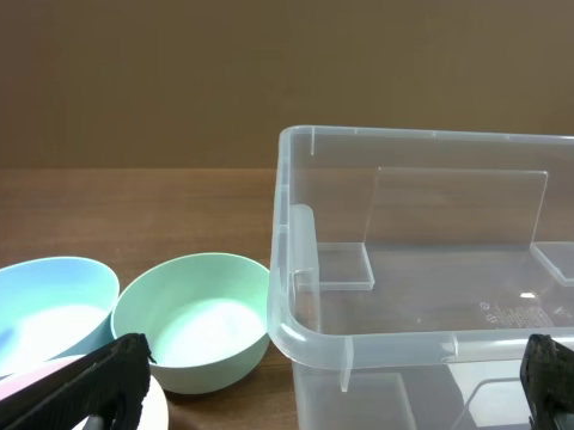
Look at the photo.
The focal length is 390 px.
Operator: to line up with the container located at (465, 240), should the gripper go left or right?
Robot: Right
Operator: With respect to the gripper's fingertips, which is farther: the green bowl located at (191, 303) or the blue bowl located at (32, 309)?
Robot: The blue bowl
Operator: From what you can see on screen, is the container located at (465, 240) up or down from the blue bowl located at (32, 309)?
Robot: Up
